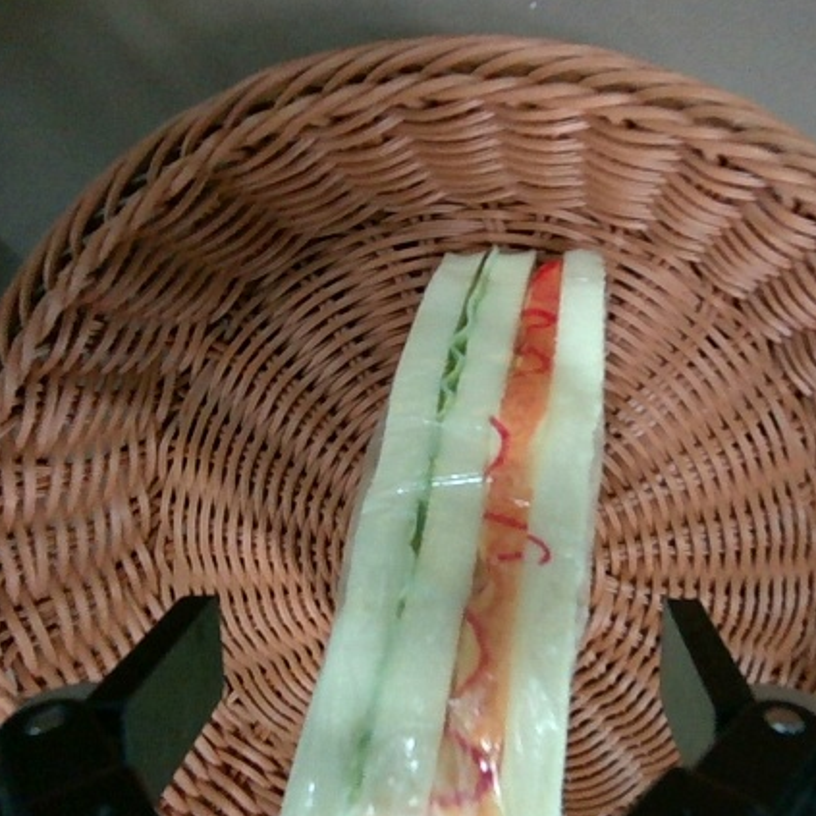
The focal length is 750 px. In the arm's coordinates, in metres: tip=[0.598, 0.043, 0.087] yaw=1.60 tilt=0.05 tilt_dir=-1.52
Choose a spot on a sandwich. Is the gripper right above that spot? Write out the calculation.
Sandwich: at (479, 535)
Going straight down, the gripper lands at: (447, 608)
Error right in the image: about 0.008 m
Error up in the image: about 0.019 m
Image right, in the arm's axes = (cos(yaw), sin(yaw)) = (cos(1.60), sin(1.60)) = (-0.029, 1.000)
Image up, in the arm's axes = (-sin(yaw), cos(yaw)) = (-1.000, -0.029)
Move = error right * image right + error up * image up = 0.008 * (-0.029, 1.000) + 0.019 * (-1.000, -0.029) = (-0.019, 0.007) m
New position = tip + move = (0.598, 0.043) + (-0.019, 0.007) = (0.579, 0.050) m
Length of the move = sqrt((-0.019)^2 + 0.007^2) = 0.02025 m
Lined up (within 0.02 m)? 0.02025 >= 0.02, so no
